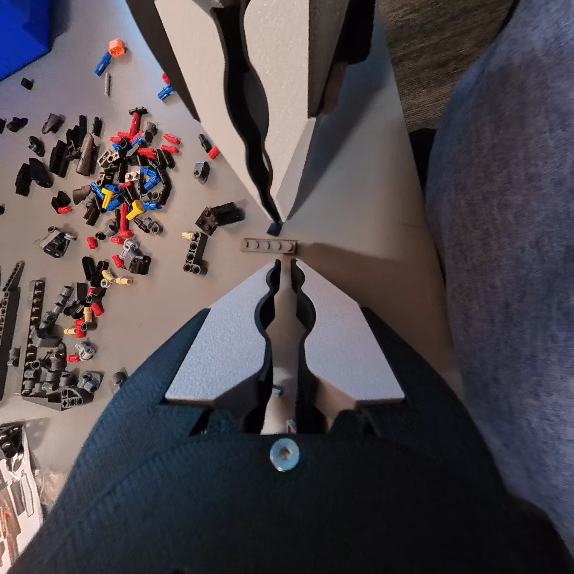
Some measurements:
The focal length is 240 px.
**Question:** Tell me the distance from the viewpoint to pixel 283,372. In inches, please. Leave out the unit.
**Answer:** 6

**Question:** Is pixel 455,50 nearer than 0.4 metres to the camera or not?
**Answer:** No

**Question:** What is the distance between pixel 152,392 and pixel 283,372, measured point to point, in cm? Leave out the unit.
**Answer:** 10

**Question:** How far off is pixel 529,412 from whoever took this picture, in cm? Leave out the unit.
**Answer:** 8

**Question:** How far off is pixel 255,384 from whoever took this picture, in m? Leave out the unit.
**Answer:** 0.07

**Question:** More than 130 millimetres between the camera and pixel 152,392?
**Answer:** No

